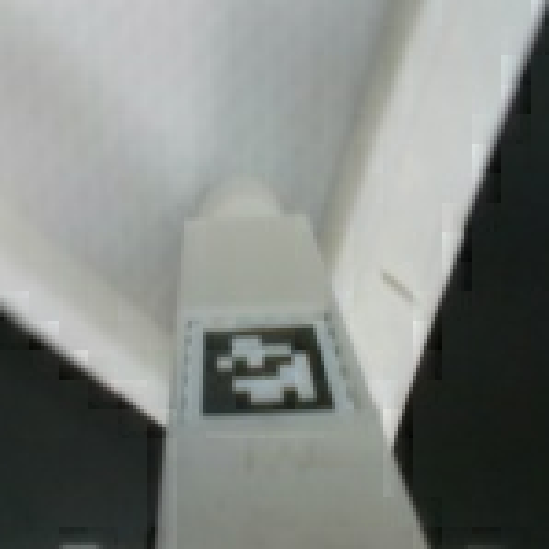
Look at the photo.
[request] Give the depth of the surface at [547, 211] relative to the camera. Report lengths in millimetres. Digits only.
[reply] 188
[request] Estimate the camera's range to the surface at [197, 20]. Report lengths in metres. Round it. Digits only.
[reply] 0.16
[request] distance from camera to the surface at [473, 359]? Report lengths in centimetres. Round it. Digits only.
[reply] 19
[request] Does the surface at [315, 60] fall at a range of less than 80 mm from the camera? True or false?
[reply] false
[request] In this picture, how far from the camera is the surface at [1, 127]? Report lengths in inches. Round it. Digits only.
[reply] 6
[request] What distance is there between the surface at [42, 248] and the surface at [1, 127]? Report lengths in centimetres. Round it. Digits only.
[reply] 2
